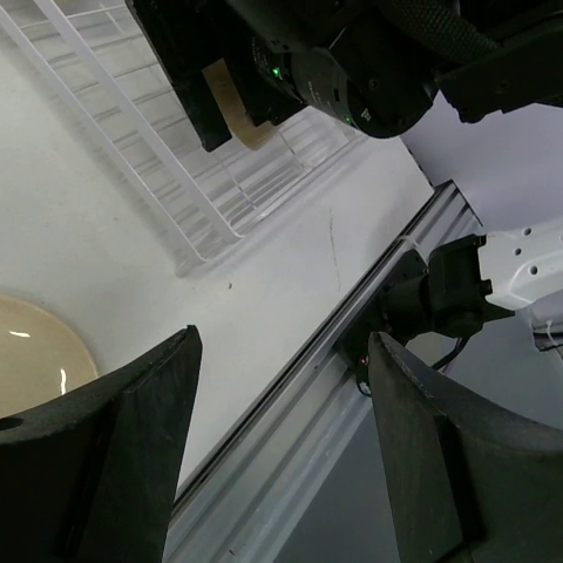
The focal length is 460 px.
> Pushed sideways the short way to the frame's border, which border does the cream plate at (4,357) hit, left or right?
left
> Turning the picture 90 degrees anticlockwise into portrait, which half would hold the cream plate at (4,357), the bottom or top?
bottom
